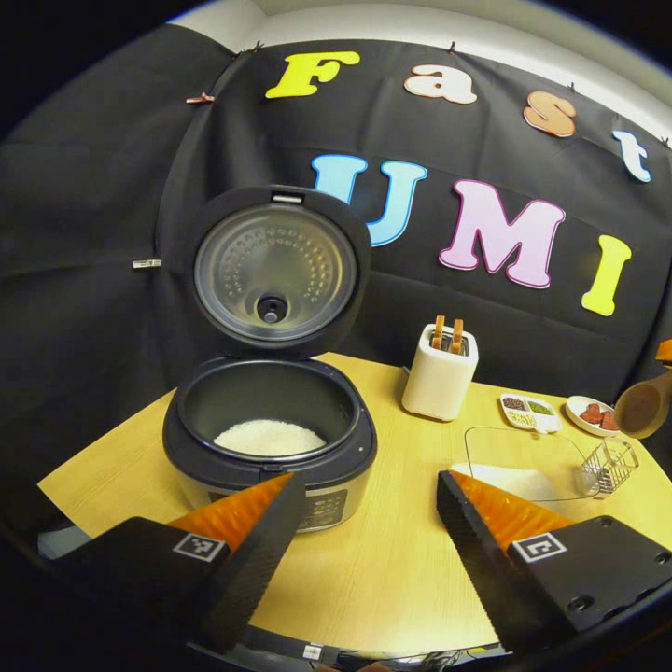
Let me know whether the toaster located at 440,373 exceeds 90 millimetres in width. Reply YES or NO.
YES

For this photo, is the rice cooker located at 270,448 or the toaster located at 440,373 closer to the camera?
The rice cooker

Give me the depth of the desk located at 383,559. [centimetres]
27 centimetres

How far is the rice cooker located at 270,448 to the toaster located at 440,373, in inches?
14 inches

